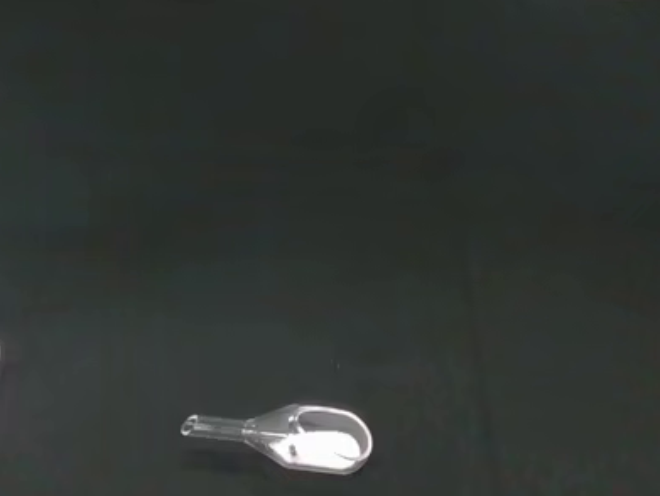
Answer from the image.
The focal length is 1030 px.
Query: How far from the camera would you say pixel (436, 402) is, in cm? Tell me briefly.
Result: Pixel (436, 402) appears at a camera distance of 62 cm.
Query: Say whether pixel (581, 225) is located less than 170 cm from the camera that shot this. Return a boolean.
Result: True
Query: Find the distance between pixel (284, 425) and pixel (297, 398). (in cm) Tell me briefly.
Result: The straight-line distance between pixel (284, 425) and pixel (297, 398) is 3 cm.
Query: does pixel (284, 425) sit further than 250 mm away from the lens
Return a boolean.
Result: True
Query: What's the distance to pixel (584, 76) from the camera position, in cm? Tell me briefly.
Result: The distance between the lens and pixel (584, 76) is 91 cm.
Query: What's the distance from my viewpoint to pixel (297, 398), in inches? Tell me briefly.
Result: Pixel (297, 398) lies at roughly 24 in from the camera.
